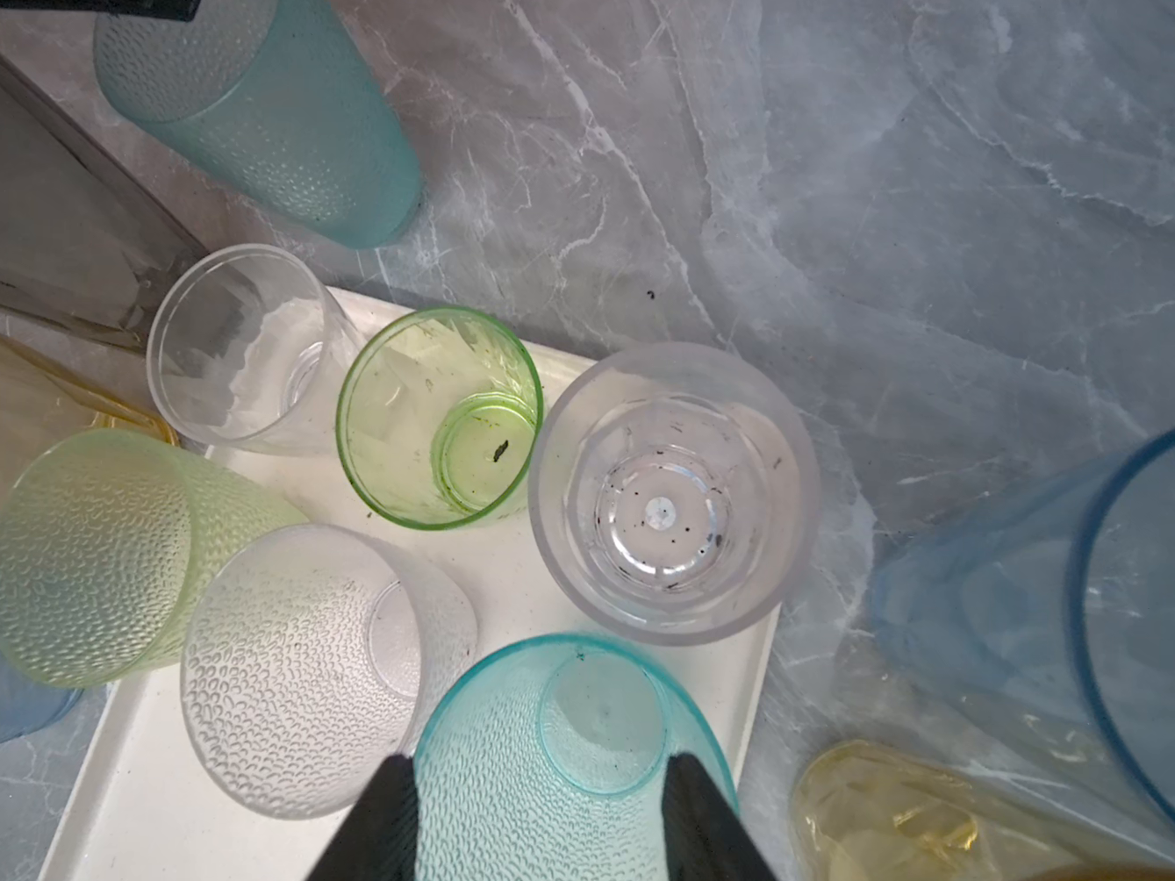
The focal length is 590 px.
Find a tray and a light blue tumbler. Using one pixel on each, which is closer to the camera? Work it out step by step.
Tray: pixel (168, 879), depth ≈ 26.3 cm
Light blue tumbler: pixel (250, 86), depth ≈ 19.6 cm
Comparison: 19.6 < 26.3
Answer: light blue tumbler
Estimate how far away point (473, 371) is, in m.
0.255
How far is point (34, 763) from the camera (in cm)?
28.6
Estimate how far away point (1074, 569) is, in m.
0.112
